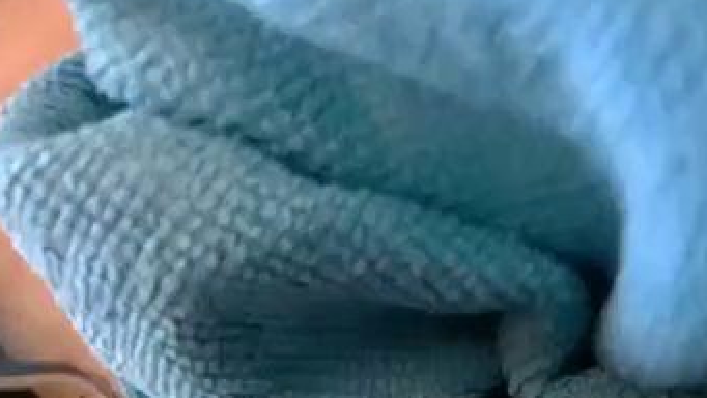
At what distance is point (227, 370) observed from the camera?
0.085 m

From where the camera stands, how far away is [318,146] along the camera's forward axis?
8.8cm

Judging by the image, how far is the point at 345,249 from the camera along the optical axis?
0.266 ft

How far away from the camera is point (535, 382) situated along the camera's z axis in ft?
0.268

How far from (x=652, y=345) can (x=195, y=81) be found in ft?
0.216

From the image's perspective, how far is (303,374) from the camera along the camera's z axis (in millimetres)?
86

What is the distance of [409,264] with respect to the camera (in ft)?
0.265

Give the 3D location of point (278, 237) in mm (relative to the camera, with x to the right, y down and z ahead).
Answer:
(-8, 5, 81)

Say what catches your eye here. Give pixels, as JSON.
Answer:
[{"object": "teal towel", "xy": [419, 216]}]

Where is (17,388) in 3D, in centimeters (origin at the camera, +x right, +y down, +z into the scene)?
(-9.1, 5.2, 19.6)

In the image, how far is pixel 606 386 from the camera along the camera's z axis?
0.081 metres

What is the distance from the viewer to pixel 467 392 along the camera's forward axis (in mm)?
82
